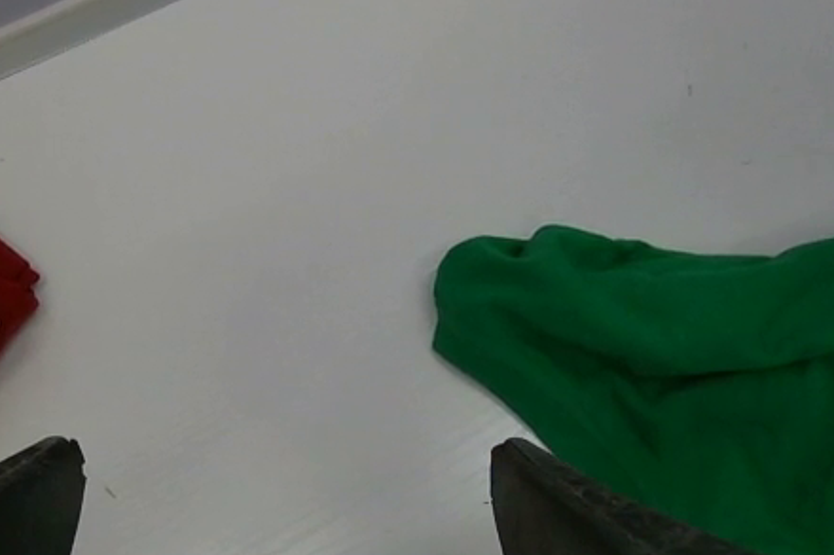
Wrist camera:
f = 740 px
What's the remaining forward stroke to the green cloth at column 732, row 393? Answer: 10.3 cm
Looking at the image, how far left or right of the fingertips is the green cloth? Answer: Right 18.1 cm
